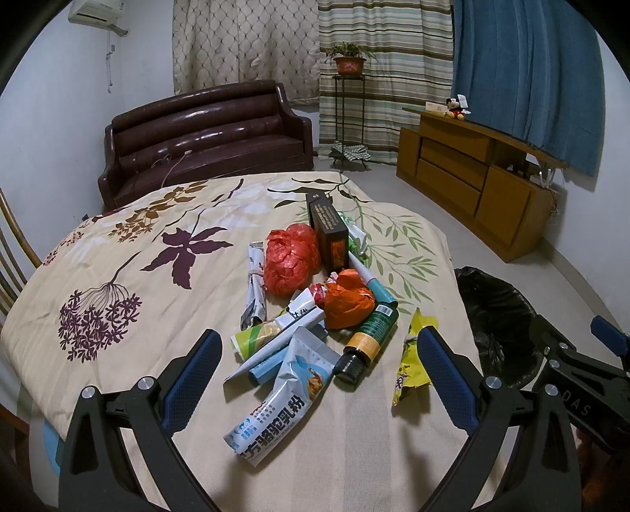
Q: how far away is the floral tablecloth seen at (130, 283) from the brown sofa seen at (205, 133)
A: About 2.176 m
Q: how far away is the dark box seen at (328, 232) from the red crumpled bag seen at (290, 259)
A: About 0.040 m
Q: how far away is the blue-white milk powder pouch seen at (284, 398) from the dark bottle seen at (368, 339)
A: About 0.071 m
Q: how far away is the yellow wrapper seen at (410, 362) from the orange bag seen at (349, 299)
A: About 0.064 m
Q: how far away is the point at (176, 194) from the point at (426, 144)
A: About 1.731 m
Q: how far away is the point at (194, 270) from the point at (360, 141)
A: About 2.344 m
